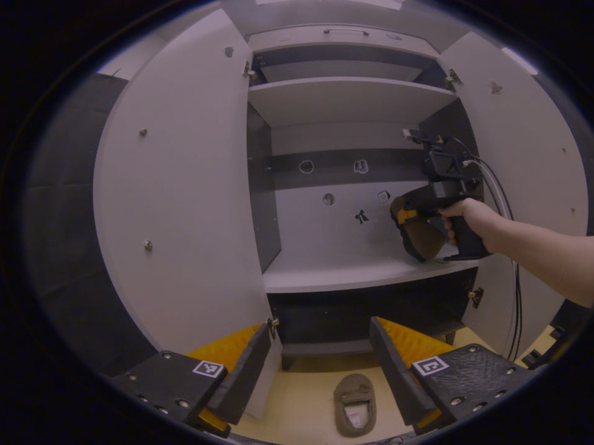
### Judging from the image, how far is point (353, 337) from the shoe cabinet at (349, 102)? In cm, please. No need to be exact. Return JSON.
{"estimate_cm": 65}

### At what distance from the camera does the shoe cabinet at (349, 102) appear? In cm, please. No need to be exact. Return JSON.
{"estimate_cm": 38}

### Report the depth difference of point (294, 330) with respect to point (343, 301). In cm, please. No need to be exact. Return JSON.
{"estimate_cm": -10}

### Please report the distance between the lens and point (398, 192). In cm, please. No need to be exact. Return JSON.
{"estimate_cm": 51}

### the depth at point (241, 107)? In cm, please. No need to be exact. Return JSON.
{"estimate_cm": 27}

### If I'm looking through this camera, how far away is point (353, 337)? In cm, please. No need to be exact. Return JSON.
{"estimate_cm": 39}

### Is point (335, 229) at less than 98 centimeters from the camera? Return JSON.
{"estimate": true}

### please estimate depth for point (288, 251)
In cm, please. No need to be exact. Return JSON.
{"estimate_cm": 57}

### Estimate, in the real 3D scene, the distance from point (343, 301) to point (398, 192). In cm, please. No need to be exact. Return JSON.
{"estimate_cm": 41}

